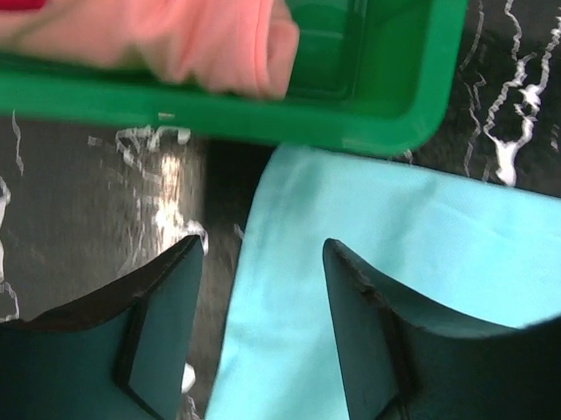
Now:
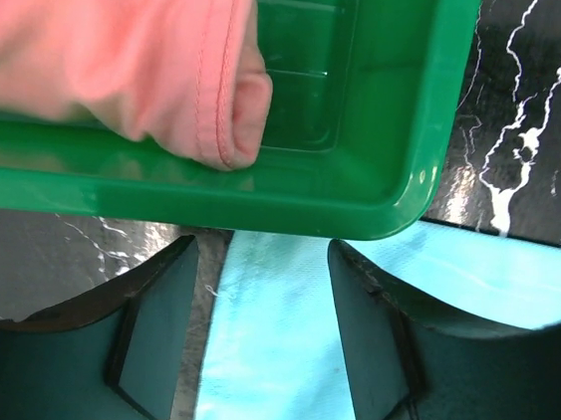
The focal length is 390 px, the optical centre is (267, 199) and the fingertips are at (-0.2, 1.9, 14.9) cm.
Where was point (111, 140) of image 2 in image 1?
[154, 87]
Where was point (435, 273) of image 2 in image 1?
[447, 220]
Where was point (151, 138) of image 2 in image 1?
[194, 78]
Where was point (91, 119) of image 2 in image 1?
[139, 64]
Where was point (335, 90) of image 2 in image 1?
[352, 50]
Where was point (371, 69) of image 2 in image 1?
[385, 20]
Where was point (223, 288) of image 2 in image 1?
[250, 231]
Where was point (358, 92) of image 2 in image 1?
[373, 45]
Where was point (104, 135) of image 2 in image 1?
[148, 83]
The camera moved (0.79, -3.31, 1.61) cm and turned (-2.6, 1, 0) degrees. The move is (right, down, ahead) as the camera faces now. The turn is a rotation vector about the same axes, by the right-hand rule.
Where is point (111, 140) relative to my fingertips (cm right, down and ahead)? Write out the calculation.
Same point in image 1: (154, 87)
Lens distortion: small
Corrected for the turn = (154, 87) rotated by (2.6, -1, 0) degrees = (145, 67)
Disparity in y = 67 - 140 = -73 px
Pixels from centre = 67 - 199 = -132 px
Depth = (focal length · move down - pixels from centre · move ahead) / disparity = (390 · (-3.31) - (-132) · 1.61) / (-73) = (-1290.9 - (-212.52)) / (-73) = -1078.38 / (-73) = 14.8 cm
Right of the camera = (x - centre x) · depth / focal length = (111 - 267) · 14.8 / 390 = -5.9 cm
Down from the camera = (y - centre y) · depth / focal length = (140 - 199) · 14.8 / 390 = -2.2 cm
Offset = (right, down, depth) - fingertips = (-5.9, -2.2, 14.8) - (-0.2, 1.9, 14.9) = (-5.7, -4.1, -0.1) cm
Between the fingers? no
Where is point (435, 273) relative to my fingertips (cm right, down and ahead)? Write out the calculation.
Same point in image 1: (447, 220)
Lens distortion: small
Corrected for the turn = (447, 220) rotated by (2.6, -1, 0) degrees = (439, 202)
Disparity in y = 202 - 273 = -71 px
Pixels from centre = 202 - 199 = 3 px
Depth = (focal length · move down - pixels from centre · move ahead) / disparity = (390 · (-3.31) - 3 · 1.61) / (-71) = (-1290.9 - 4.83) / (-71) = -1295.73 / (-71) = 18.2 cm
Right of the camera = (x - centre x) · depth / focal length = (435 - 267) · 18.2 / 390 = 7.8 cm
Down from the camera = (y - centre y) · depth / focal length = (273 - 199) · 18.2 / 390 = 3.5 cm
Offset = (right, down, depth) - fingertips = (7.8, 3.5, 18.2) - (-0.2, 1.9, 14.9) = (8.0, 1.6, 3.3) cm
Between the fingers? no
